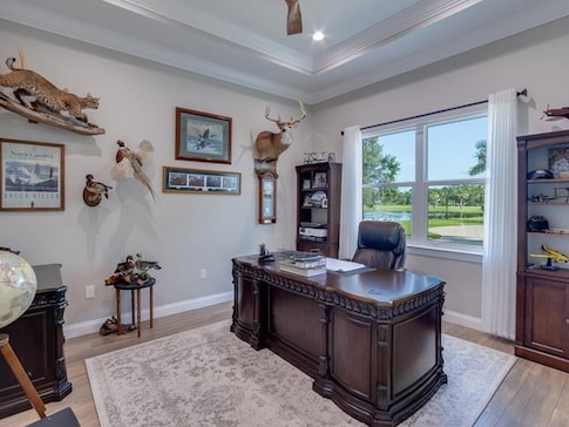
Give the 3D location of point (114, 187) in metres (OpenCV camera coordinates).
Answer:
(-1.82, -0.29, 3.13)

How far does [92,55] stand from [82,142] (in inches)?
35.8

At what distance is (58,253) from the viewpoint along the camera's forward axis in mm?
2832

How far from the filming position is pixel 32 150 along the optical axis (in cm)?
267

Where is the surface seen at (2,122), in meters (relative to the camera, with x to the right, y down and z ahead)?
(-2.49, -0.81, 2.53)

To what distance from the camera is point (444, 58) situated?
347 cm

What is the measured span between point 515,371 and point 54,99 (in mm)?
4476

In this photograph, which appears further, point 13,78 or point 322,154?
point 322,154

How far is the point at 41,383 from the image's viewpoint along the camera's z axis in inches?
77.0

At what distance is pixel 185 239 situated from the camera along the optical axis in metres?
3.69

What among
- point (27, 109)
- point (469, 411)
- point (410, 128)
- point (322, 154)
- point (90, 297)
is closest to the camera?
point (469, 411)

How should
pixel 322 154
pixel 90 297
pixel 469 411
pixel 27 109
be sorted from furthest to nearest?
1. pixel 322 154
2. pixel 90 297
3. pixel 27 109
4. pixel 469 411

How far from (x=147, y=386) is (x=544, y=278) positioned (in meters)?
3.24

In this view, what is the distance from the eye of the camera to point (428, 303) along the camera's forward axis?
211cm

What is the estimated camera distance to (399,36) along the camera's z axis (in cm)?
326

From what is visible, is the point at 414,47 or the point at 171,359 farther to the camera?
the point at 414,47

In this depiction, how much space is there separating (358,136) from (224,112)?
6.14 ft

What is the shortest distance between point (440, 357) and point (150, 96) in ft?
12.2

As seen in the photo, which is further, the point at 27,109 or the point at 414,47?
the point at 414,47

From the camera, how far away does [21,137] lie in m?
2.62

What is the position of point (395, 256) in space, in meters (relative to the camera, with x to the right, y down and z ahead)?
(1.01, 0.38, 2.84)

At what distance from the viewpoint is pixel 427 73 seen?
3.64 m

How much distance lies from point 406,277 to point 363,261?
2.11ft
